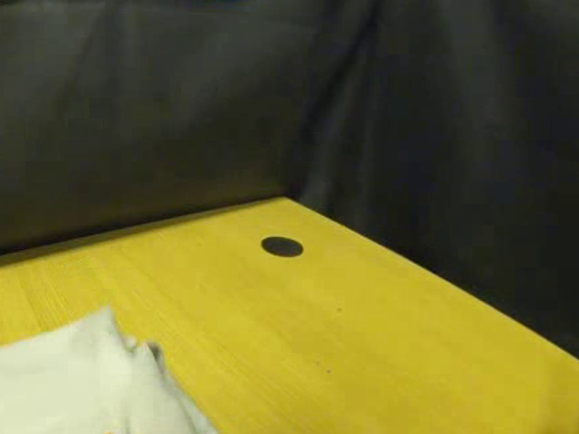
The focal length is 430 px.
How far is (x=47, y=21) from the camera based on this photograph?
31.6cm

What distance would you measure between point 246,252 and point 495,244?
556 millimetres

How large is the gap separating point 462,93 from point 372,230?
359 millimetres

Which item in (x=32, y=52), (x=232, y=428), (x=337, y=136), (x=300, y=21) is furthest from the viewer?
(x=337, y=136)

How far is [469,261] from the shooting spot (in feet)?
2.72

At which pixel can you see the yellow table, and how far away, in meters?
[387,364], 0.355 meters

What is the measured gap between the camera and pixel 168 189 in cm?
51.6

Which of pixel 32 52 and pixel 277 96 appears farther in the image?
pixel 277 96

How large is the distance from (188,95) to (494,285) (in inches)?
28.20

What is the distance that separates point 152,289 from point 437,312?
31.2cm

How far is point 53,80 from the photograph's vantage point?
347 mm

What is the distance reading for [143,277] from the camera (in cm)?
41.1

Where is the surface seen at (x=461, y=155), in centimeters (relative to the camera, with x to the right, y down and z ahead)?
(33.9, -14.0, 77.7)

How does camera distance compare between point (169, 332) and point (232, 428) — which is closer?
point (232, 428)

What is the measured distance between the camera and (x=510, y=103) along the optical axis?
710mm

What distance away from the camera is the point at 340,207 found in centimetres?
77.4

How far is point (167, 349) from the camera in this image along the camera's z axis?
317 millimetres

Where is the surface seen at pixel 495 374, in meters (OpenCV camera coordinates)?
(0.217, 0.163, 0.365)
